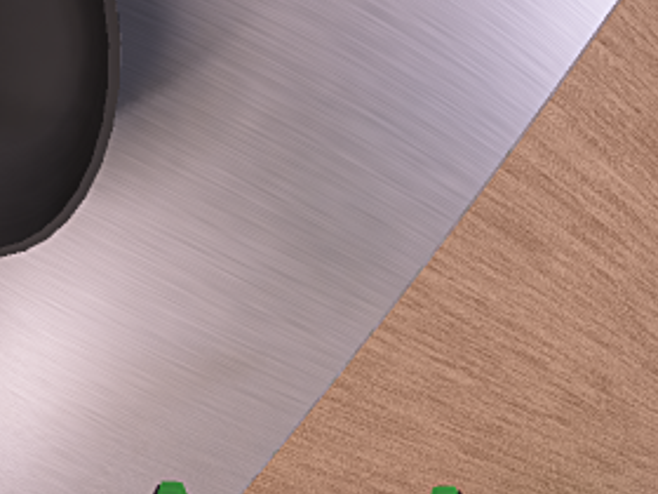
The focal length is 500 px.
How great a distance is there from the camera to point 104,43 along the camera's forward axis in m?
0.113

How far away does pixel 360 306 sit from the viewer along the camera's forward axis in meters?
0.167

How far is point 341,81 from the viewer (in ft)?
0.431

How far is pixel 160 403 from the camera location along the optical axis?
19.9cm

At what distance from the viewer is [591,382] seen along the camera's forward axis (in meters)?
1.298

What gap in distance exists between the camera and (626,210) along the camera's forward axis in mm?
1038

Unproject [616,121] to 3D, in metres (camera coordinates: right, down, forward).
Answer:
(0.614, -0.282, 0.942)

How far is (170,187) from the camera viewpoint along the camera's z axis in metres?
0.150

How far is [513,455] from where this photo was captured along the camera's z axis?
1472 millimetres

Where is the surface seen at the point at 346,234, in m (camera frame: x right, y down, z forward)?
(0.005, -0.004, 0.154)

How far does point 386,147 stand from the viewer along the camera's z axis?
0.140 m
